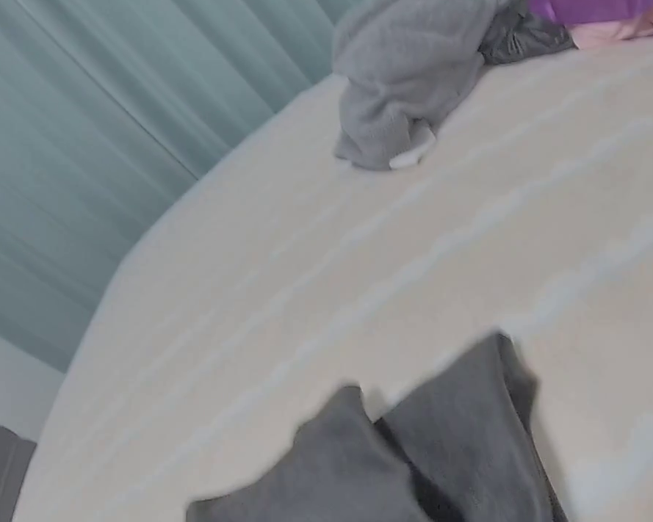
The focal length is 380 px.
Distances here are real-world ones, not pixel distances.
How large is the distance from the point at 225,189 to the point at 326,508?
78.2 centimetres

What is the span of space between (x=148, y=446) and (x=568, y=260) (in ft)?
1.21

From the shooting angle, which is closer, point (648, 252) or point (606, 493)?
point (606, 493)

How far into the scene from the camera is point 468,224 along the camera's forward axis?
0.722ft

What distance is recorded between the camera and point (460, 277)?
0.637ft

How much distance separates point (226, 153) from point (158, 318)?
120.5 cm

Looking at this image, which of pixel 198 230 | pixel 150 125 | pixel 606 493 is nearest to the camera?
pixel 606 493

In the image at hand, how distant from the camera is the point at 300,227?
1.274 feet

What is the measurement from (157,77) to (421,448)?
167.7 centimetres

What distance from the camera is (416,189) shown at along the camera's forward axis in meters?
0.29

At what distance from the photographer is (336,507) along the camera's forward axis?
13.2 cm

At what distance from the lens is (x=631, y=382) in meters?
0.10

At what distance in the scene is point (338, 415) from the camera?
0.17 m

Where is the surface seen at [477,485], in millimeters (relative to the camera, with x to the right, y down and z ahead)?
(46, 72, 101)

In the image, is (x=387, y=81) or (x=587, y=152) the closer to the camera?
(x=587, y=152)

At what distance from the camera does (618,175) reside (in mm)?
170

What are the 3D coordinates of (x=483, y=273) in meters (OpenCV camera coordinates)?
(0.079, 0.004, 0.184)

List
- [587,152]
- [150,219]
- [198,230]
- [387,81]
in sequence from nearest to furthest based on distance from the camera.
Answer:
[587,152], [387,81], [198,230], [150,219]

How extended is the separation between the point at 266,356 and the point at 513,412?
0.19 metres

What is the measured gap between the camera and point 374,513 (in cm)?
11.8

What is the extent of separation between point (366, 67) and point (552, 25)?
0.20 m

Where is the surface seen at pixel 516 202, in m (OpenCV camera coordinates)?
(0.106, -0.038, 0.206)
